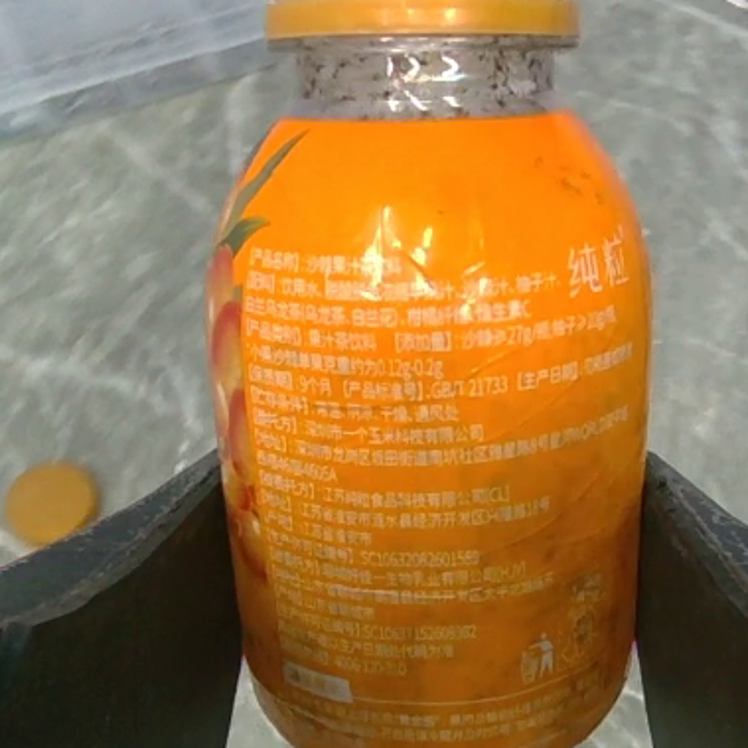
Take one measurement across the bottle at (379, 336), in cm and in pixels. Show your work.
Real size ≈ 5.6 cm
Endpoints: (210, 336), (650, 336)
Apparent size = 650 - 210 = 440 px
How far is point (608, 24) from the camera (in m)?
0.626
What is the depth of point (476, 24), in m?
0.096
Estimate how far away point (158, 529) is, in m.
0.102
